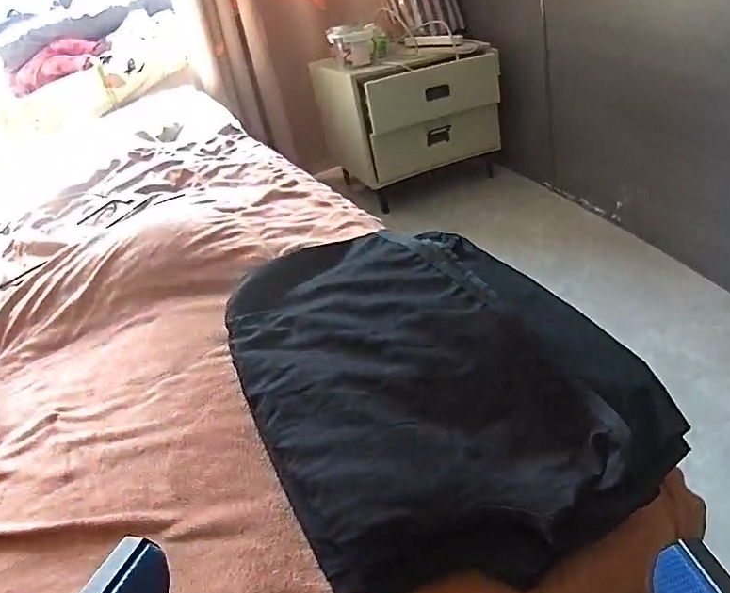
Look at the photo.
Say how much deeper the spot at column 375, row 175 sits than the spot at column 350, row 409. Roughly is fine.
Answer:
1.3 metres.
What's the z-distance of the spot at column 525, row 560 from the camera? Roughly is fine.
Answer:
0.3 metres.
What is the depth value of the spot at column 331, row 1? Roughly is fine.
Answer:
1.8 metres.
Quick sanity check: the spot at column 630, row 497 more than 0.5 metres out from the camera?
Answer:
No.
